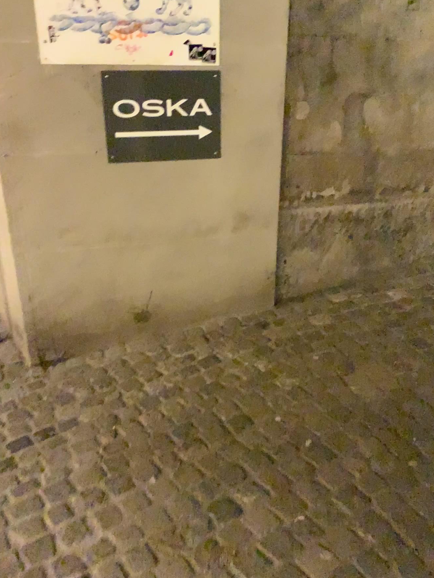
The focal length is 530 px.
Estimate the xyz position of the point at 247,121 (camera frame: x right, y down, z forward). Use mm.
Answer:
(154, -835, 2625)

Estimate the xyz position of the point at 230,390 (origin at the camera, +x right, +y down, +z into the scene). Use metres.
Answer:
(0.06, 0.46, 2.37)

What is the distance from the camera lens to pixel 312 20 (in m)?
2.63

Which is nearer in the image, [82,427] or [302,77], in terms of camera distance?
[82,427]

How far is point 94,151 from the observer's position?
2446 millimetres

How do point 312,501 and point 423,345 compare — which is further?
point 423,345

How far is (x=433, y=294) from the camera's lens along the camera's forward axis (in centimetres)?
309

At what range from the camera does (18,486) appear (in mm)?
1872

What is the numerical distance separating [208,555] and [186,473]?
14.6 inches

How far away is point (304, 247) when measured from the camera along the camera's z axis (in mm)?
3078

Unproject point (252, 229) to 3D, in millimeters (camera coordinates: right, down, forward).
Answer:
(195, -320, 2854)

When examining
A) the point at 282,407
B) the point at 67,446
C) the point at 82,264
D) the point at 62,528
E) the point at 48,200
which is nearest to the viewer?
the point at 62,528

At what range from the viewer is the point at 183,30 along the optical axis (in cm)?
238

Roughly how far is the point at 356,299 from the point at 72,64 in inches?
77.0

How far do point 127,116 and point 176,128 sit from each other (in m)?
0.24

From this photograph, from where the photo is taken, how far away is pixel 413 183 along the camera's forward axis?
3152 mm

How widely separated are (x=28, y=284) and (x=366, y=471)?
1.75 m

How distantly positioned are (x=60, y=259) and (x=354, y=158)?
5.59 feet

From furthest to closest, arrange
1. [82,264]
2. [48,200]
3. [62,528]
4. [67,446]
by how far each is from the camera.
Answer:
[82,264]
[48,200]
[67,446]
[62,528]

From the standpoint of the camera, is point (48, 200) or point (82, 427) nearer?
point (82, 427)

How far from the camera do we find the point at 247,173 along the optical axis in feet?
8.95

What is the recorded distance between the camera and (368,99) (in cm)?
288

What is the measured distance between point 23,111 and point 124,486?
63.5 inches
